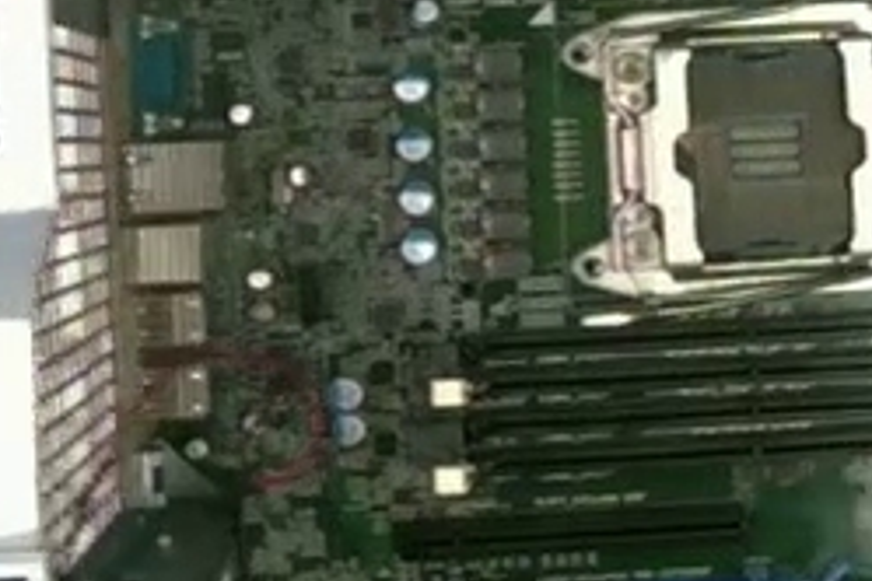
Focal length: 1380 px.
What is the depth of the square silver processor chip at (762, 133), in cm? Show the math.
Real size ≈ 7.1 cm
Opposite edges: (756, 12), (770, 285)
Size in the image = √((770 - 756)² + (285 - 12)²) = 273 px
Distance = focal length × real size / size in the image = 1380 × 7.1 / 273 = 35.9 cm
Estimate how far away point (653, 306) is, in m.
0.36
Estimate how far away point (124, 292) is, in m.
0.33
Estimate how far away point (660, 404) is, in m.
0.36
